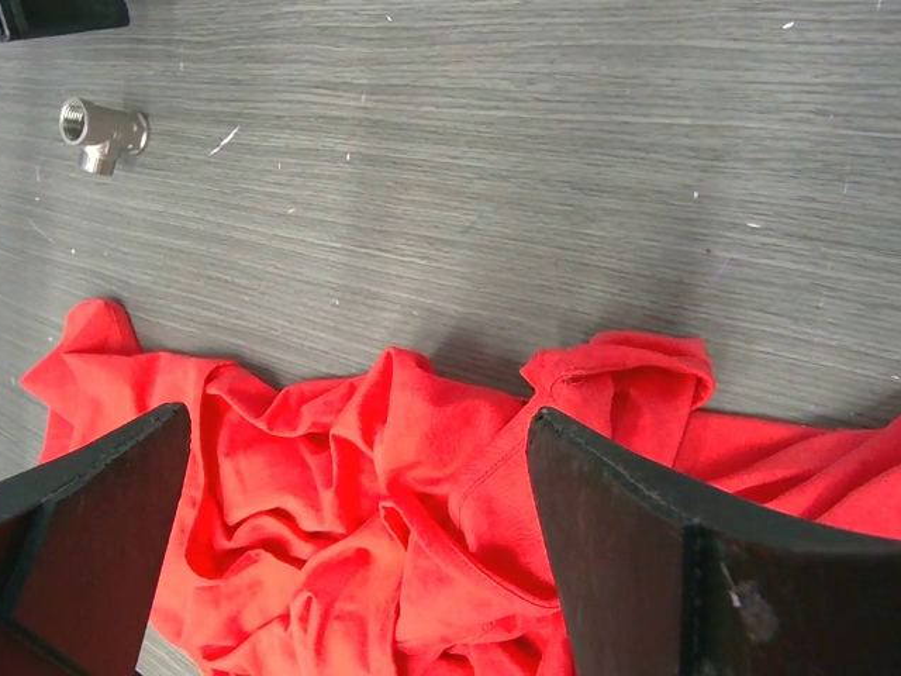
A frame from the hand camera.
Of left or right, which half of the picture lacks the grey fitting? right
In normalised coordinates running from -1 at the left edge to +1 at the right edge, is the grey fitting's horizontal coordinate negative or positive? negative
